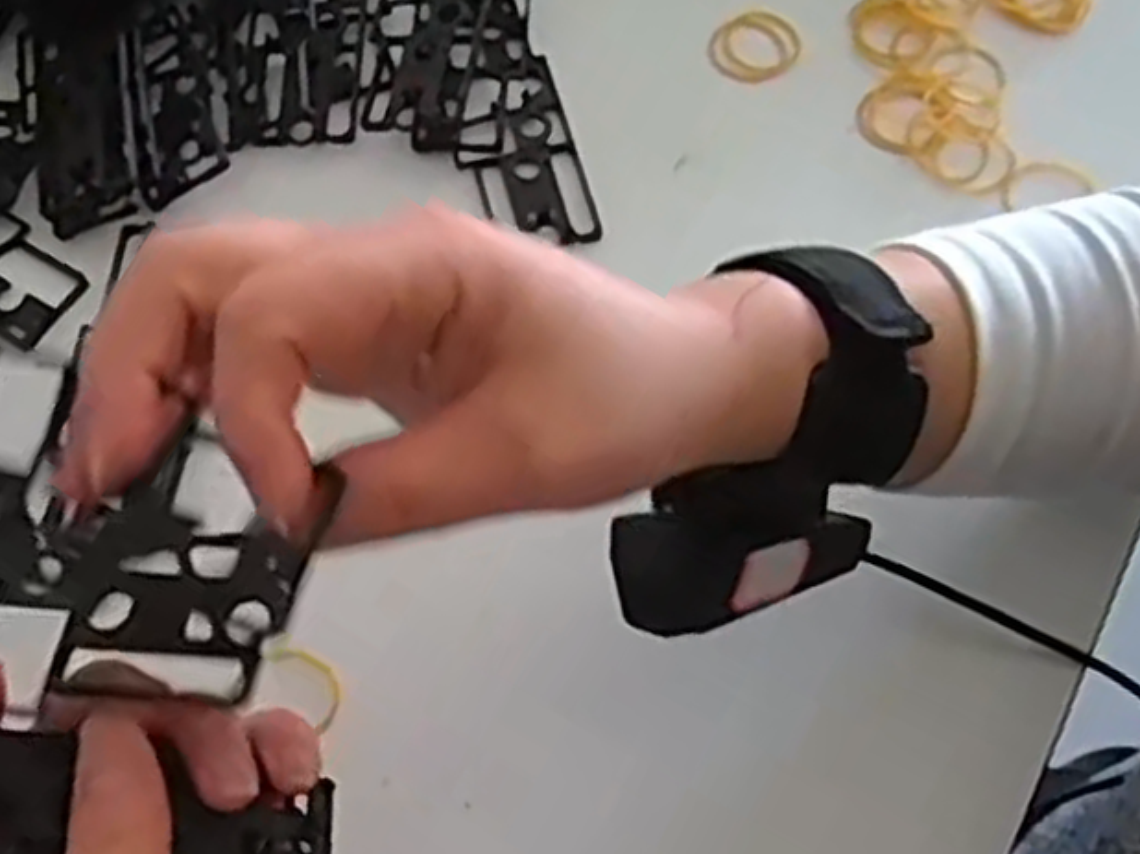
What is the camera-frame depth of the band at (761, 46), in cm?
47.5
